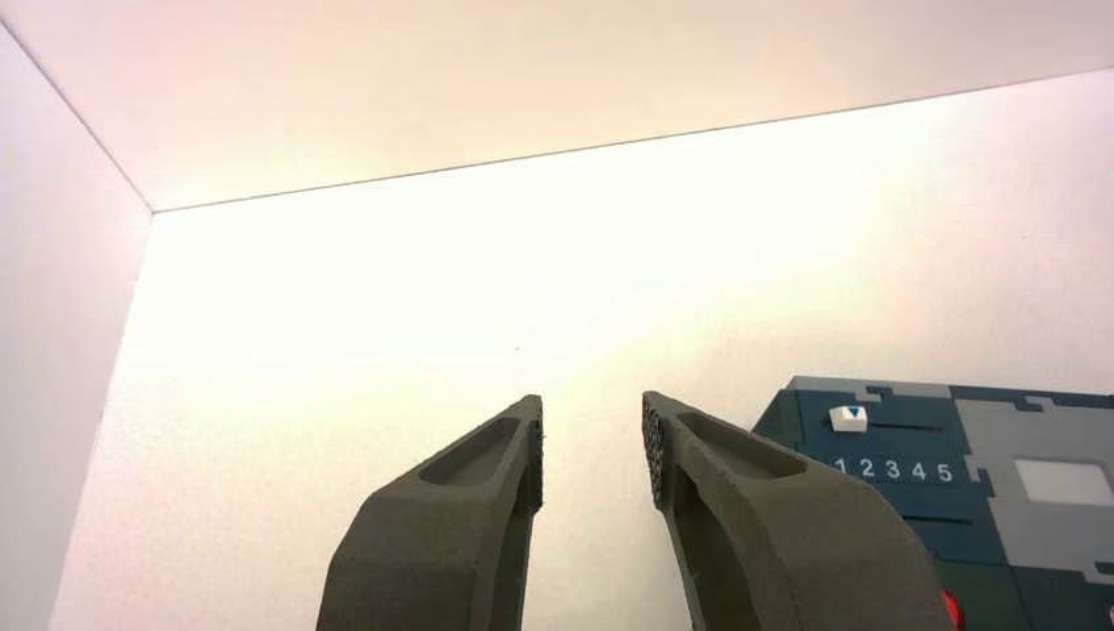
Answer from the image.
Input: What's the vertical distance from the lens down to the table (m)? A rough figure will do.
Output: It's 0.39 m up.
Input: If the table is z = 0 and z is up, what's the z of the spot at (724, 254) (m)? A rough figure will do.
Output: Its height is 0.00 m.
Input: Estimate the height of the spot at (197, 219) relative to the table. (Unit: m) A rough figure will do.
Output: Its height is 0.00 m.
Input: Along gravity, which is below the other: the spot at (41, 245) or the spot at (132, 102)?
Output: It's the spot at (41, 245).
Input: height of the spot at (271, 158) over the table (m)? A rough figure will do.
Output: It's 0.04 m up.
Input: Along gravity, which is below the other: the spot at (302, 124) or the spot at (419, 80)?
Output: The spot at (302, 124) is lower.
